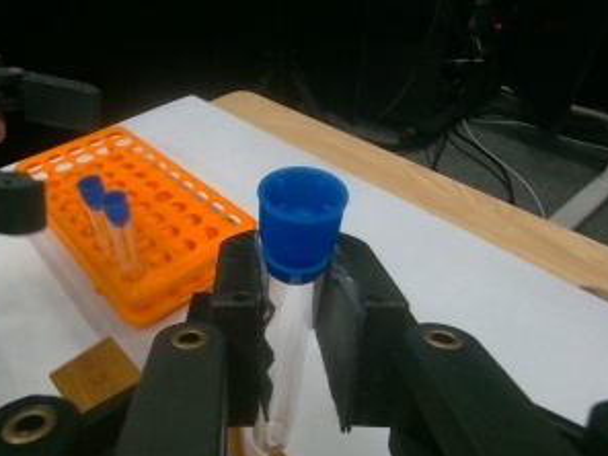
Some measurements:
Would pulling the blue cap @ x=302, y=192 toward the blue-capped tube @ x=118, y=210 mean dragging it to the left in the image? yes
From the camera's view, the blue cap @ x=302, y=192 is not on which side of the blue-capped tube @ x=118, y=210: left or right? left
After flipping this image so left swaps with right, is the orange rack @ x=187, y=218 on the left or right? right
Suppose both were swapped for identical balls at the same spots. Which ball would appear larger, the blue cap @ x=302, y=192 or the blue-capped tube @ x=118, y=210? the blue cap
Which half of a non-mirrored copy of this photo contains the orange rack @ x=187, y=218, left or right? left
